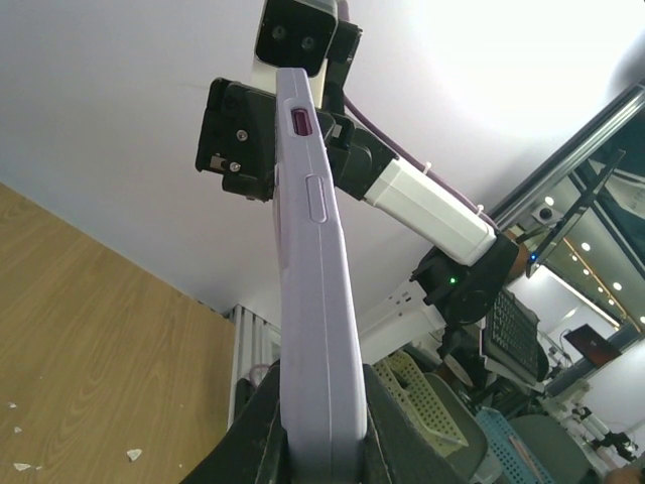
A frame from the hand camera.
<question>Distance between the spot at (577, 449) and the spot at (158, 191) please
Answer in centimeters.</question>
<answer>approx 171.4 cm</answer>
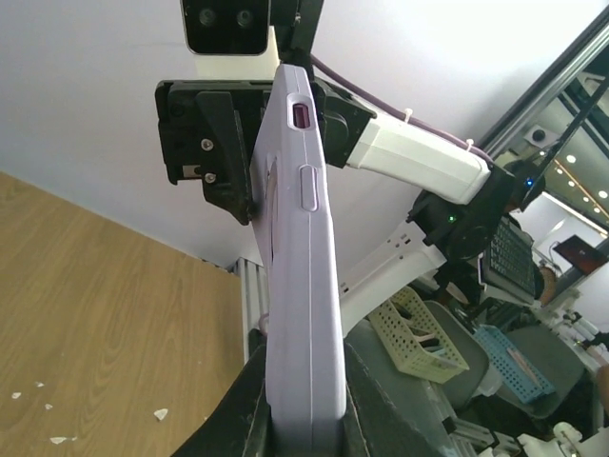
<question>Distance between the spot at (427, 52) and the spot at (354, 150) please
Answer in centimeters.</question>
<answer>approx 43.0 cm</answer>
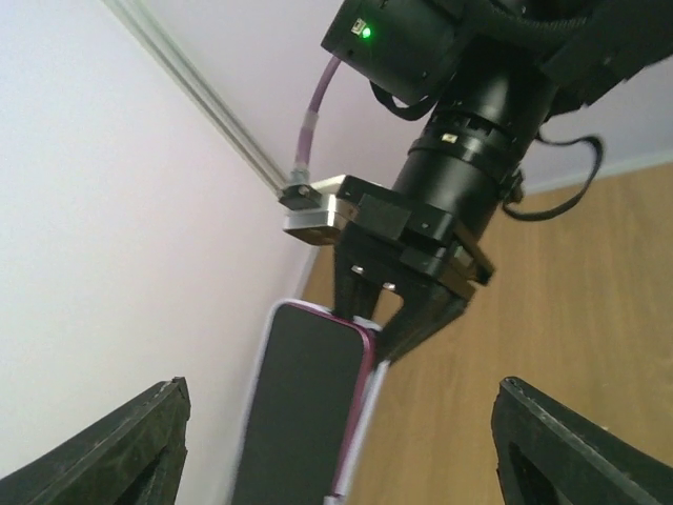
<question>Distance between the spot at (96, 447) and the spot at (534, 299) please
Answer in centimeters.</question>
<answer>approx 50.3 cm</answer>
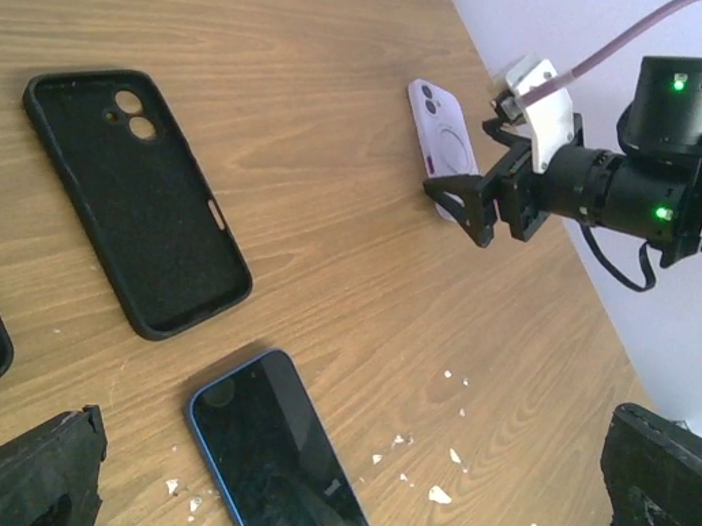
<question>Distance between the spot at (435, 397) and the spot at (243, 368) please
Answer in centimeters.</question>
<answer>approx 17.4 cm</answer>
